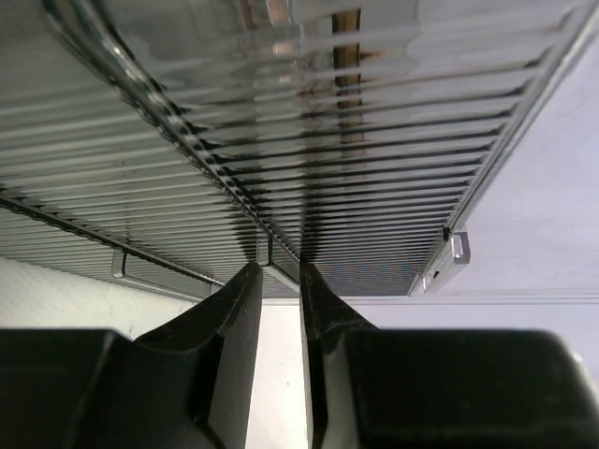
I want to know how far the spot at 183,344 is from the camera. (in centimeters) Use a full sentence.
The spot at 183,344 lies at roughly 6.9 centimeters from the camera.
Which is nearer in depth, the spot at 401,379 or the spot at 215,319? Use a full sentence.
Out of the spot at 401,379 and the spot at 215,319, closest to the camera is the spot at 401,379.
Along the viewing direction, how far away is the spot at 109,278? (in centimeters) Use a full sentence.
The camera sees the spot at 109,278 at a depth of 18.4 centimeters.
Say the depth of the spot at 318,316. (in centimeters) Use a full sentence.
The distance between the lens and the spot at 318,316 is 8.9 centimeters.
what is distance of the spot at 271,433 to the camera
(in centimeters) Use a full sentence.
The range from the camera to the spot at 271,433 is 46.6 centimeters.
